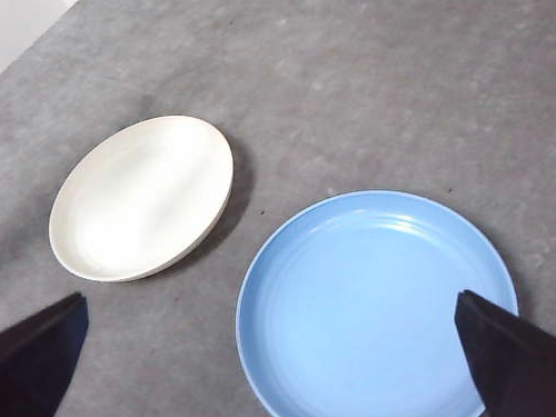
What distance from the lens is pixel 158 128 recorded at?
54.9 centimetres

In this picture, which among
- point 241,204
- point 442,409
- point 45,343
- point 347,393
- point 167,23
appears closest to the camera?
point 45,343

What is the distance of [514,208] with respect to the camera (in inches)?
15.80

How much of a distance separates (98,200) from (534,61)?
0.456 metres

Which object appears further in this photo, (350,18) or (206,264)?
(350,18)

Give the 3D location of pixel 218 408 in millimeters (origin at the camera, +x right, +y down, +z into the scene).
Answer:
(-45, 150, 384)

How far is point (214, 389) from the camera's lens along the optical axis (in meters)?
0.393

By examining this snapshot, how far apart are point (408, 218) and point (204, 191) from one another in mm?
197

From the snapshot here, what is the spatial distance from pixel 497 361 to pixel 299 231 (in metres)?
0.320

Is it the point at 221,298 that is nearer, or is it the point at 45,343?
the point at 45,343

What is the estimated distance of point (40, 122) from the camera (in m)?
0.660

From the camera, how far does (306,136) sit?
50.8 cm

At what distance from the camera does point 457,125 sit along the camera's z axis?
0.461 m

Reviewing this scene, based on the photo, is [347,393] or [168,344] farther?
[168,344]

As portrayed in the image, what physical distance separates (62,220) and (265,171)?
0.212 metres

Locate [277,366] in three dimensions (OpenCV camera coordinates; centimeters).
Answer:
(0.0, 11.6, 37.6)

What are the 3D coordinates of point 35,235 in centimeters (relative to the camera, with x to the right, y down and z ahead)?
(-26.5, 2.9, 54.7)

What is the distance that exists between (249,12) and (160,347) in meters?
0.449

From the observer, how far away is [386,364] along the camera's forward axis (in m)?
0.360

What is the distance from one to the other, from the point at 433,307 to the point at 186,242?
21.9cm

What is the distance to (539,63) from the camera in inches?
18.55

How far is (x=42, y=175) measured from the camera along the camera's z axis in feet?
1.967

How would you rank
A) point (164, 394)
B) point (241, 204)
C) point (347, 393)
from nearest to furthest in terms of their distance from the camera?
point (347, 393) < point (164, 394) < point (241, 204)
